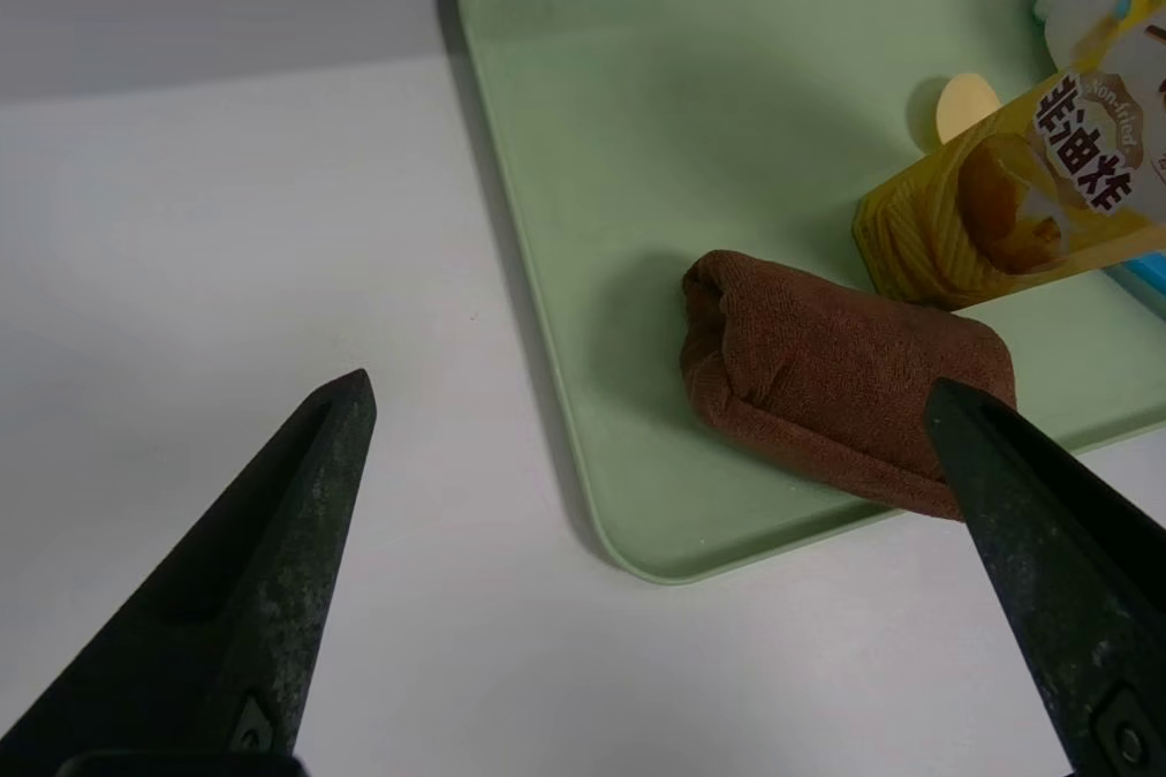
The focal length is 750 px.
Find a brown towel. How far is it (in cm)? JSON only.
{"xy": [817, 359], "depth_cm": 24.5}
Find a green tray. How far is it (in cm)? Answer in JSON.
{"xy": [705, 119], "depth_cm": 31.6}
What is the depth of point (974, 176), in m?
0.253
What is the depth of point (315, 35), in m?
0.285
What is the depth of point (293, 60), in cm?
28.2
